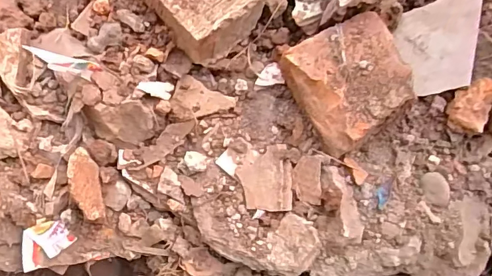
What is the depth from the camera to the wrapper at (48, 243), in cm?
50.7
